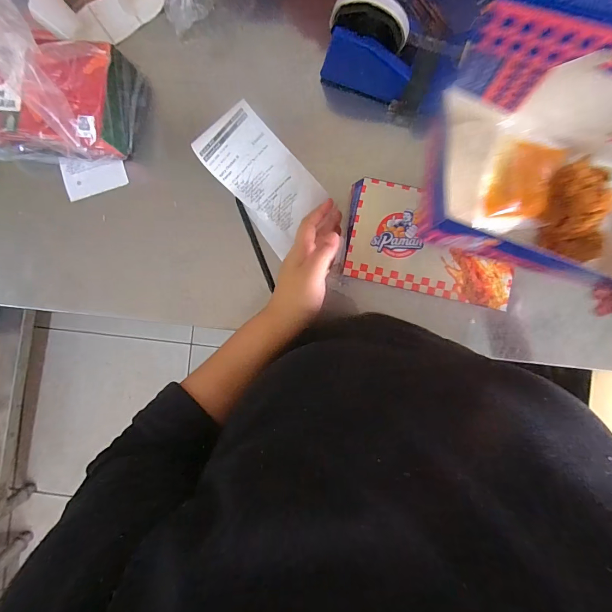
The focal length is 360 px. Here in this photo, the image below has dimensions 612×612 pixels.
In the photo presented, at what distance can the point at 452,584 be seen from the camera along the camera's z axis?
0.235m

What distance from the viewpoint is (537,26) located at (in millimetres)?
190

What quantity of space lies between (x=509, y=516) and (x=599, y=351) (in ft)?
1.017

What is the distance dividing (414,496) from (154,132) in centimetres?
48.6

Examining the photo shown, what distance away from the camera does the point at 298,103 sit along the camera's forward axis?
438 mm

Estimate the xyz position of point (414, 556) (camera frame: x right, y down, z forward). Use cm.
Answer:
(7.2, 16.7, 25.3)

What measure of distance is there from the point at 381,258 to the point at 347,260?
0.036m

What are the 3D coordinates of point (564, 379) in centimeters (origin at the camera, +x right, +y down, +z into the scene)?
(35.5, 9.8, 50.3)

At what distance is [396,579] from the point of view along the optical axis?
25.0 cm

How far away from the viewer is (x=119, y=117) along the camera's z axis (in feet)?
1.336

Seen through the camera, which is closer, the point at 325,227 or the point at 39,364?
the point at 325,227

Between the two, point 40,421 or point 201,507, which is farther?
point 40,421

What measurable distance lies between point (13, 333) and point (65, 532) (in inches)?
47.77

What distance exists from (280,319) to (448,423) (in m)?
0.165

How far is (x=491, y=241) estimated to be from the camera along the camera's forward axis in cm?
27.2

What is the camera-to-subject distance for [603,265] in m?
0.317

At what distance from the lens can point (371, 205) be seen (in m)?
0.382

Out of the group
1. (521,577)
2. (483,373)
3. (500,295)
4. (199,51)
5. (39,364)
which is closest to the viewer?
(521,577)

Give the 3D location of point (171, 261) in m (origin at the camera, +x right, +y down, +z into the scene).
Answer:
(-0.176, -0.060, 0.464)

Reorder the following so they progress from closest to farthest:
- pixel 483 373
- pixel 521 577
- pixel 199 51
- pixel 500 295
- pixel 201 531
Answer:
1. pixel 521 577
2. pixel 201 531
3. pixel 483 373
4. pixel 500 295
5. pixel 199 51

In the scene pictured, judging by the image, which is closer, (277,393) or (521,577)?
(521,577)

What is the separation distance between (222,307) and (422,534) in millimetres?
309

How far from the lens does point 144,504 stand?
255 mm
